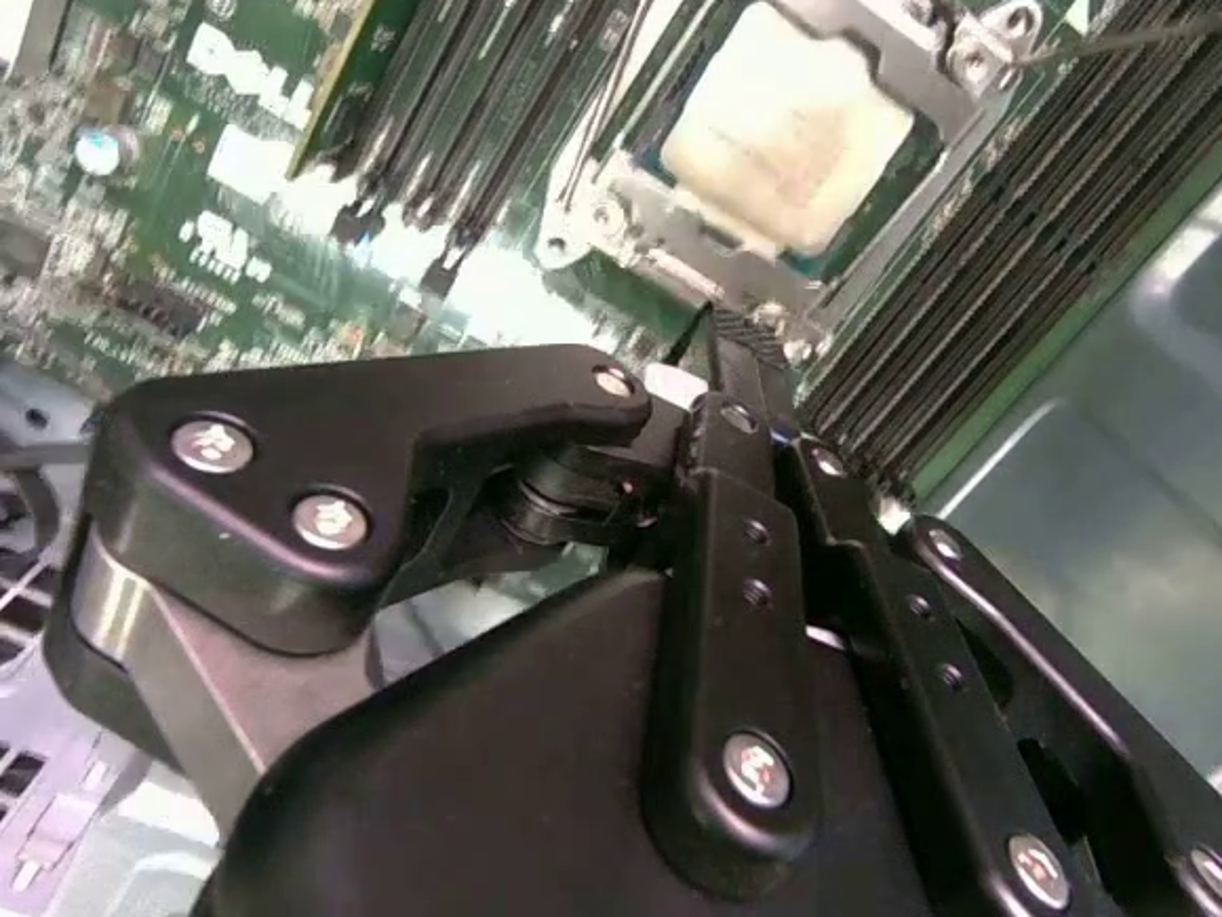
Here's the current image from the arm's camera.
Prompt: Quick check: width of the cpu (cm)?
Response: ~4.4 centimeters

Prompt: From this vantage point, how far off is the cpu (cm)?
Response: ~17.6 centimeters

